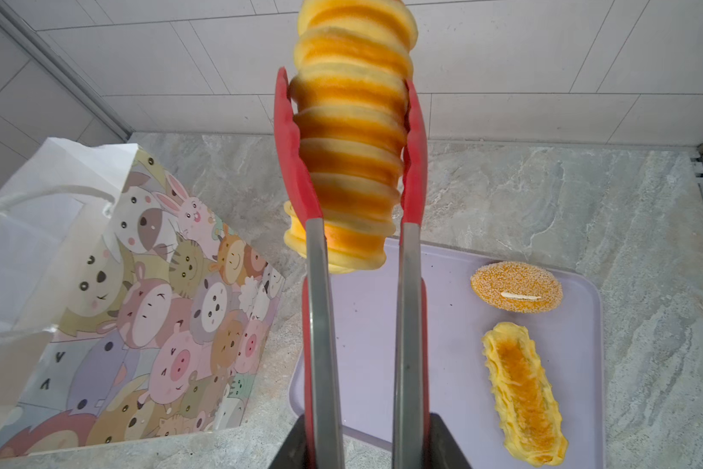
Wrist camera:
Operator: If the ridged loaf @ <350, 136> is ranked as more distant from the camera than the long frilled loaf @ <524, 394>, is that ranking correct or wrong?
Robot: Wrong
Operator: Sweeping your gaze down the frame from its upper edge, which would you notice first, the long frilled loaf @ <524, 394> or the ridged loaf @ <350, 136>?
Robot: The ridged loaf
Operator: If you listed the objects in the order a Hebrew reader scans a line, which comes first, the ridged loaf @ <350, 136> or the long frilled loaf @ <524, 394>?
Robot: The long frilled loaf
Operator: If the photo were rotated 90 degrees clockwise, would the ridged loaf @ <350, 136> appear below or above the long frilled loaf @ <524, 394>?
Robot: Above
Operator: Moving the ridged loaf @ <350, 136> and the long frilled loaf @ <524, 394> only sideways so that one eclipses the other as seen from the camera, which gets eclipsed, the ridged loaf @ <350, 136> or the long frilled loaf @ <524, 394>?
Robot: The long frilled loaf
Operator: Which is safer from a crop that removes the top part of the photo, the long frilled loaf @ <524, 394> or the ridged loaf @ <350, 136>?
Robot: The long frilled loaf
